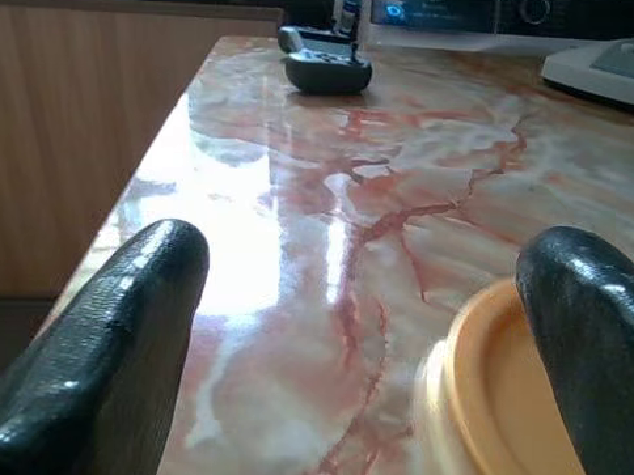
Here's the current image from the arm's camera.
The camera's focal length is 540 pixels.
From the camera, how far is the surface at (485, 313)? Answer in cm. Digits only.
17.5

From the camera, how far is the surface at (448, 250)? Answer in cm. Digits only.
32.3

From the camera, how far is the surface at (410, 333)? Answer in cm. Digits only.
25.8

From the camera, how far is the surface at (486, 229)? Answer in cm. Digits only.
34.8

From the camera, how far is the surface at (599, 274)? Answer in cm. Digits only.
8.0

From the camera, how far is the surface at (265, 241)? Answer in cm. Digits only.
31.4

